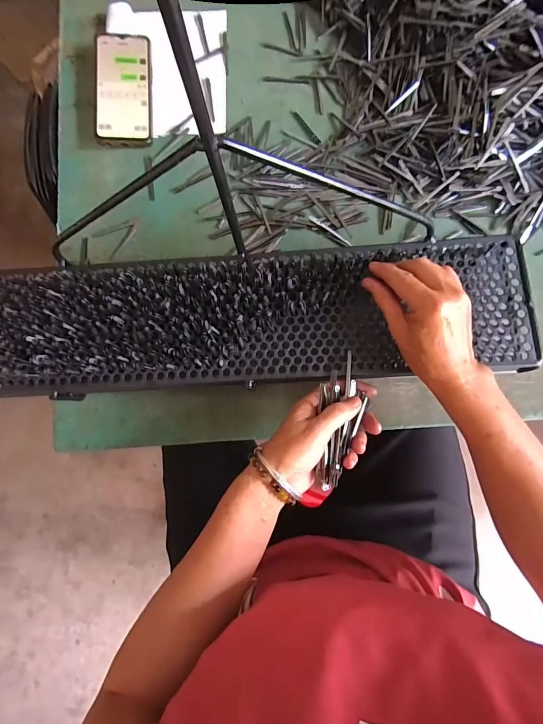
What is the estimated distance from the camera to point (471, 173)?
447mm

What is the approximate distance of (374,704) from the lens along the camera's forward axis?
204 millimetres

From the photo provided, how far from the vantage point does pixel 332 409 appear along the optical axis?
32.7 cm

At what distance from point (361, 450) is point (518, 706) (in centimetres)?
18.1

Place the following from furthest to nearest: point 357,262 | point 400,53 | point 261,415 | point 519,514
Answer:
point 400,53 > point 261,415 > point 357,262 > point 519,514

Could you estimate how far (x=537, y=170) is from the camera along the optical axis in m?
0.450

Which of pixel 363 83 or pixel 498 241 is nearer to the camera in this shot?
pixel 498 241

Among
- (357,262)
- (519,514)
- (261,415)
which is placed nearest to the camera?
(519,514)

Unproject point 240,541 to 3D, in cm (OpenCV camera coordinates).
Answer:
(-2.7, 15.7, 31.0)

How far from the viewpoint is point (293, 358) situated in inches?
14.76

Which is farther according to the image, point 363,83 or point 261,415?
point 363,83

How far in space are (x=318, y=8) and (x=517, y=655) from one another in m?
0.760

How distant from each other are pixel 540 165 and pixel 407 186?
0.544ft

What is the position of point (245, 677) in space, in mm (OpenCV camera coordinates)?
(-17, 200, 225)

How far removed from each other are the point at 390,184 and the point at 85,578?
1223 millimetres

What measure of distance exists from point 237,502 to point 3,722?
1353 millimetres

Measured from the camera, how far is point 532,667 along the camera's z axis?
0.218 meters

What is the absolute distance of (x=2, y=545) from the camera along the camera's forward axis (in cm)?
104.6

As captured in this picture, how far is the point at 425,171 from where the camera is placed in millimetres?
460

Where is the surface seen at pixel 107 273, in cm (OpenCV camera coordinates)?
(-17.9, -9.6, 38.7)

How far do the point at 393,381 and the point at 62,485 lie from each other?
101.8 cm

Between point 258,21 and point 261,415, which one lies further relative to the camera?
point 258,21

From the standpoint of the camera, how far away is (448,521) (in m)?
0.447
